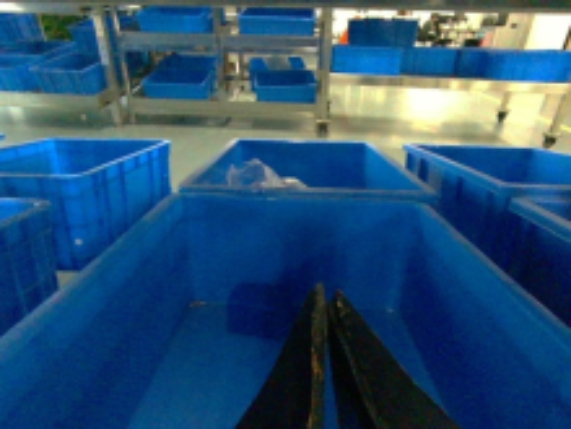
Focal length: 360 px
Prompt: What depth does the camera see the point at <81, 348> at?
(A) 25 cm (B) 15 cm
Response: (A)

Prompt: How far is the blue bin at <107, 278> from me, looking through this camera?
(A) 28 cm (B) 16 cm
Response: (A)

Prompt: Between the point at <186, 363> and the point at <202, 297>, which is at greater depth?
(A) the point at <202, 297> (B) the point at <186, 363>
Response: (A)

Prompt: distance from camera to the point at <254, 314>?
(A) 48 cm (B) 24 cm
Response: (A)

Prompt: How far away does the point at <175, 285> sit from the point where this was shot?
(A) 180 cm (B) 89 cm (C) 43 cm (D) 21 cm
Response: (C)

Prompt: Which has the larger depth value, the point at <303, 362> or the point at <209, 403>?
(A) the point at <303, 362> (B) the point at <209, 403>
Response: (B)

